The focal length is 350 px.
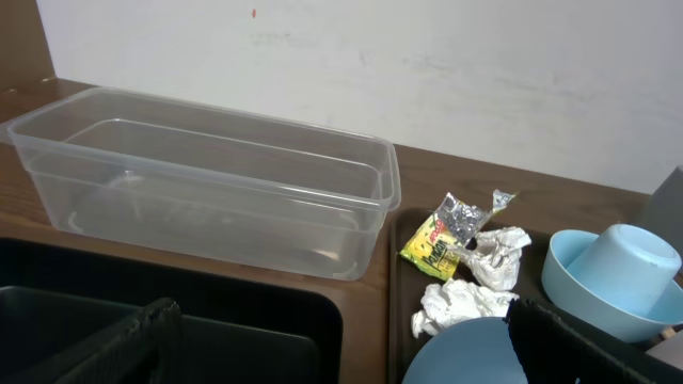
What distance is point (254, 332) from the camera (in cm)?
26.2

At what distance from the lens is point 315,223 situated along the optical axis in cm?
28.5

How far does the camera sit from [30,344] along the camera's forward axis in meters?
0.226

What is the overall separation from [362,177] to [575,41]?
0.399 meters

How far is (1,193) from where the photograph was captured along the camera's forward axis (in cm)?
34.2

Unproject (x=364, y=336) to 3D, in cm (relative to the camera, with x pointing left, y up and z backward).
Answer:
(-1.7, -11.5, -27.7)

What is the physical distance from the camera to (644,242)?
0.300 m

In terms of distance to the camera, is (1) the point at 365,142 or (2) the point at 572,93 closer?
(1) the point at 365,142

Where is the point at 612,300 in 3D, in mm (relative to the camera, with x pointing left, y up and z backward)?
(-237, -95, -303)

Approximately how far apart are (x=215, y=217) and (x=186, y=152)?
14.1 centimetres

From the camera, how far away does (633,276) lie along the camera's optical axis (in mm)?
291

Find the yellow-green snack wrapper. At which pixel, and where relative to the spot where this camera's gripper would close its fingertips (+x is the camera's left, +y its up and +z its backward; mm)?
[432,248], offset (-99, -27, -286)

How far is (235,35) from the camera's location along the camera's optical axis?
0.543m

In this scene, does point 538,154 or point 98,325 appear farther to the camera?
point 538,154

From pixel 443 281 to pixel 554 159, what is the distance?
0.402 meters

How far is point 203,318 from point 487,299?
24.2cm

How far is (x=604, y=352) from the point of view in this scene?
6.0 centimetres
